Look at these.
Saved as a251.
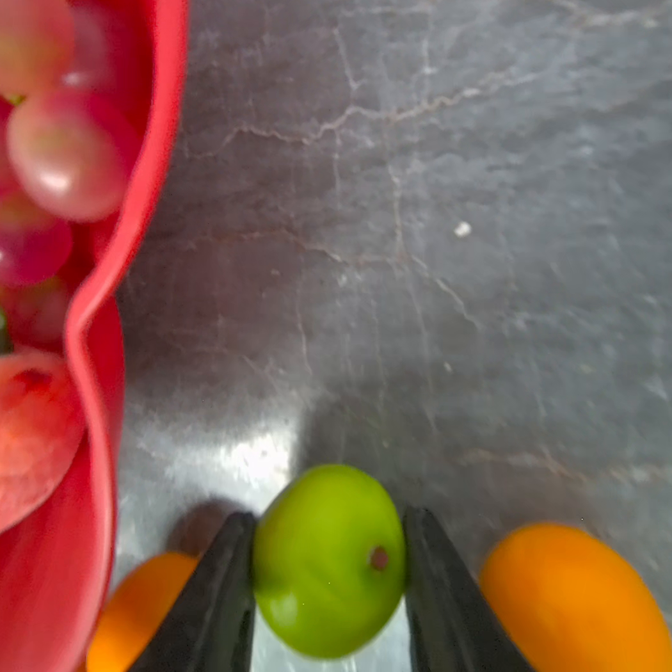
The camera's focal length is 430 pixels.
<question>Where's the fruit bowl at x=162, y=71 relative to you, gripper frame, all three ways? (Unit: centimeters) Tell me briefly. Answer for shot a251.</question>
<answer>About 1.8 centimetres left, 8.6 centimetres up and 0.7 centimetres back.</answer>
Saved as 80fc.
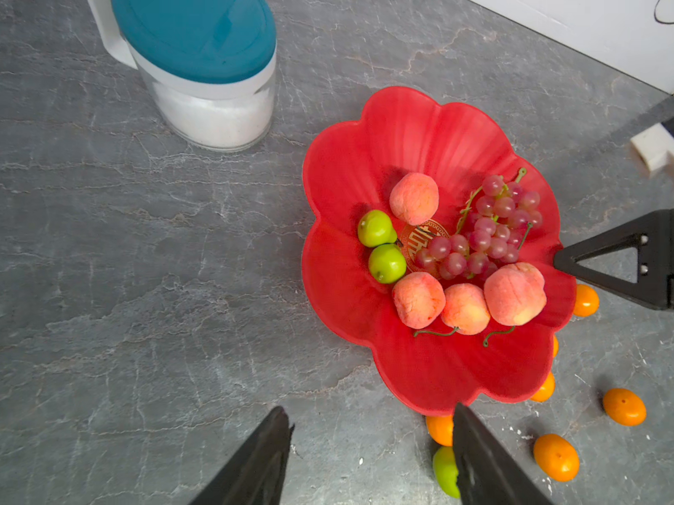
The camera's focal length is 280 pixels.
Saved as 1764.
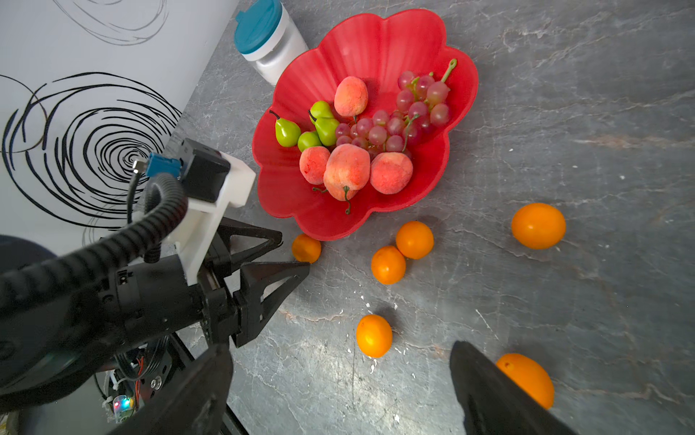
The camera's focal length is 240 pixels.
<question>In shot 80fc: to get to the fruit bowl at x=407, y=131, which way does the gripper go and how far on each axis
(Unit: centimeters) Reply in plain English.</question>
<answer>3.7 centimetres right, 6.7 centimetres up and 22.6 centimetres forward, relative to the hand.</answer>
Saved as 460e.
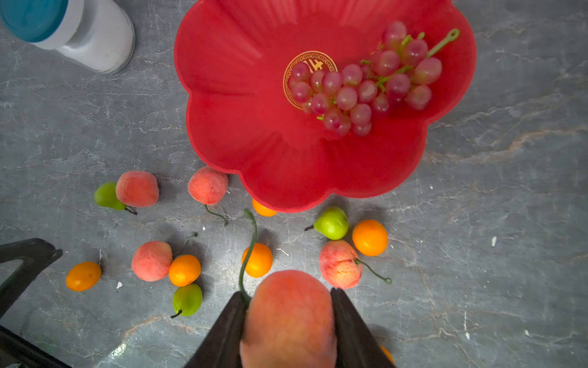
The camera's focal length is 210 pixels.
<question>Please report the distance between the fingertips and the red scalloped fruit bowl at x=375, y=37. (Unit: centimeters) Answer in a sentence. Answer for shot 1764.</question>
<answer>That's about 31.5 centimetres.</answer>
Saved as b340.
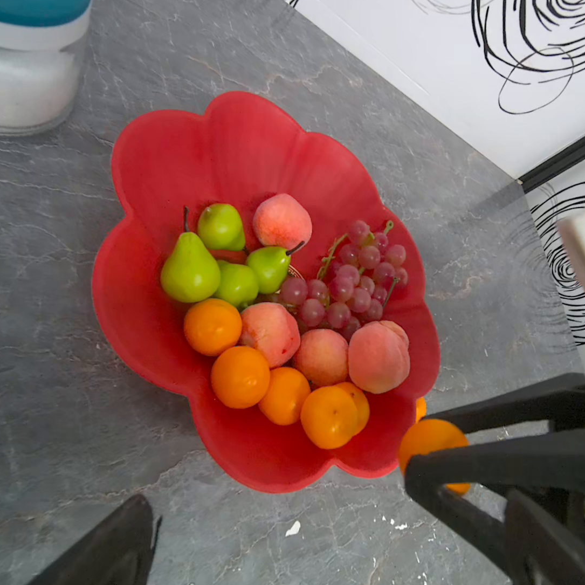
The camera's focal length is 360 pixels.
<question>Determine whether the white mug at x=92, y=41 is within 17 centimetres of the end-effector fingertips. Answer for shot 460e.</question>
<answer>no</answer>
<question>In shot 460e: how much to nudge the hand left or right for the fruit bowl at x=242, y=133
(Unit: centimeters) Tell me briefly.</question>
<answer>About 4.6 centimetres left, I think.</answer>
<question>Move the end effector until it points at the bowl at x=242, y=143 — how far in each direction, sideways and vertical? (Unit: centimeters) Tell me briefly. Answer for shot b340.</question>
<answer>Just 6.0 centimetres left and 6.7 centimetres up.</answer>
